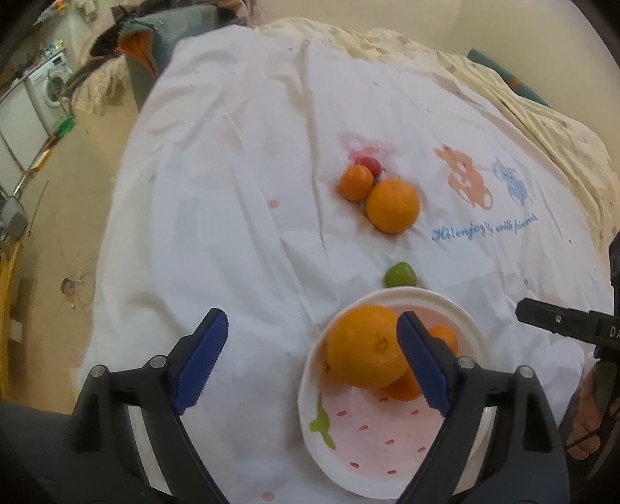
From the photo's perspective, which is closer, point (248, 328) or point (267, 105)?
point (248, 328)

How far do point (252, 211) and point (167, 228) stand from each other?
0.086m

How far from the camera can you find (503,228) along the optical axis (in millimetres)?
293

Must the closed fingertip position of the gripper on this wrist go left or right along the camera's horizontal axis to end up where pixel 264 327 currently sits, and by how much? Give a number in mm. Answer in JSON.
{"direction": "left", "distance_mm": 39}

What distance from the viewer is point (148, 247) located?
0.171 metres

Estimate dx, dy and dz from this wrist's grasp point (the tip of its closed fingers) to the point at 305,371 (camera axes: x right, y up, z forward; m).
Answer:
(-0.005, -0.055, 0.027)

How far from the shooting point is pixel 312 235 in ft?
0.788

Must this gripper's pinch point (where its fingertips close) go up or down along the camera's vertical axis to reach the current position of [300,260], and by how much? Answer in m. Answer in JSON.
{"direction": "up", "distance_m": 0.024}

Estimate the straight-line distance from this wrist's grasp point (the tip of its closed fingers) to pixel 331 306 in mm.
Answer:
77

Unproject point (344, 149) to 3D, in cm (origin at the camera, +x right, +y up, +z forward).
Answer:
(4.7, 14.3, 32.1)

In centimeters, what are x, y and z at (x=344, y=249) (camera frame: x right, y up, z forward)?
(3.3, -0.1, 24.0)

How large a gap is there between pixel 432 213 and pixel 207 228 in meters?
0.269

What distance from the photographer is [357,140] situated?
333 mm

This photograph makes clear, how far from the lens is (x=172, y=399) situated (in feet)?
0.178

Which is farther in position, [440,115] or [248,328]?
[440,115]

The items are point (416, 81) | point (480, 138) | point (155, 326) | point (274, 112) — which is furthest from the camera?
point (416, 81)

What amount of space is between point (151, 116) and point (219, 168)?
6.48 inches

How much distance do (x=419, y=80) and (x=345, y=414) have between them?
81.5 cm

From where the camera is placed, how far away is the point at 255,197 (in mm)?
241

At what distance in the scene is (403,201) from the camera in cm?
24.0

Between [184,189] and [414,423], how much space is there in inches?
12.60

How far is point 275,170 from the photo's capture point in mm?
266

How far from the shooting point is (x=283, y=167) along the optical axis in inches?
10.68

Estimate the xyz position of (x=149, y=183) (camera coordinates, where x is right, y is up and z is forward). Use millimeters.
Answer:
(-169, 68, 200)

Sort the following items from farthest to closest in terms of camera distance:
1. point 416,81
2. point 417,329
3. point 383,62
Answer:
point 383,62
point 416,81
point 417,329

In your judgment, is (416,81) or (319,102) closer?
(319,102)

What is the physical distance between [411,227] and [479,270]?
0.353 feet
